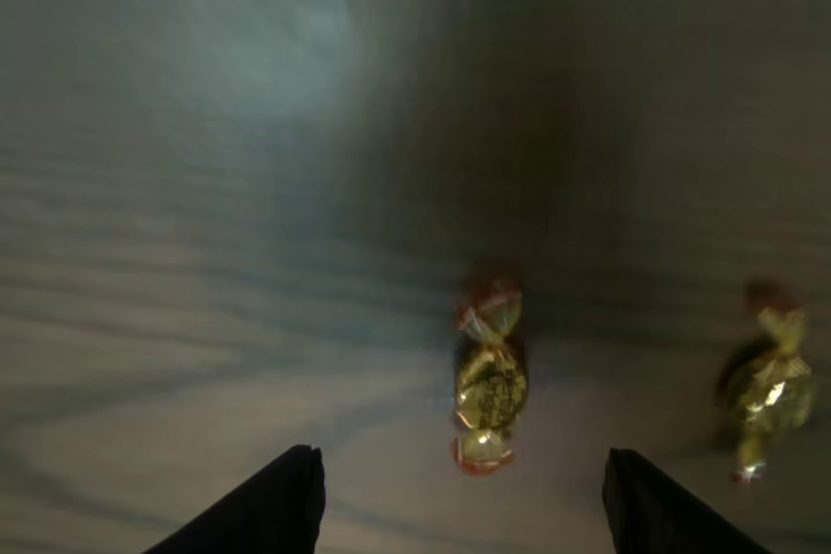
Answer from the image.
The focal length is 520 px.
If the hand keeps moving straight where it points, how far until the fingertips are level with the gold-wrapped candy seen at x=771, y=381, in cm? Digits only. 4.3
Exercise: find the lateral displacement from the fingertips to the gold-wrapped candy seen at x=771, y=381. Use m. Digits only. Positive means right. +0.082
